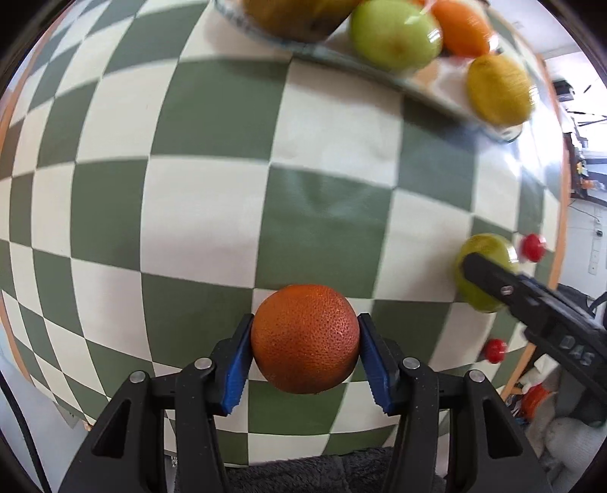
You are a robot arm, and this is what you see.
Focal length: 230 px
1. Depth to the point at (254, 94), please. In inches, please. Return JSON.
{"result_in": 4.6}
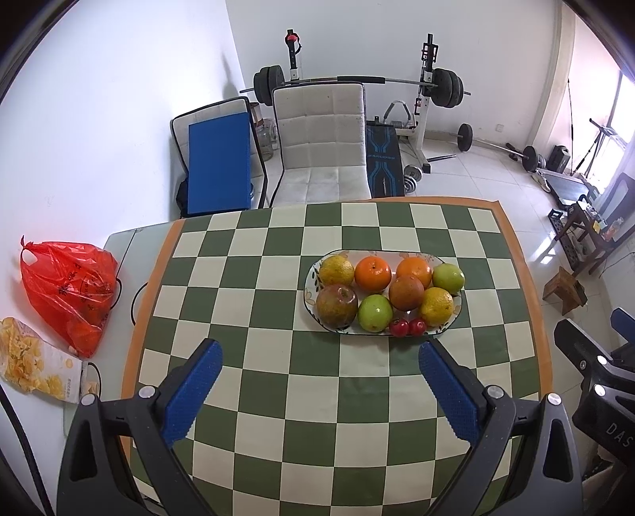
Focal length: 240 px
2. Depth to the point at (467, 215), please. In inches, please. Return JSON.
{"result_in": 19.6}
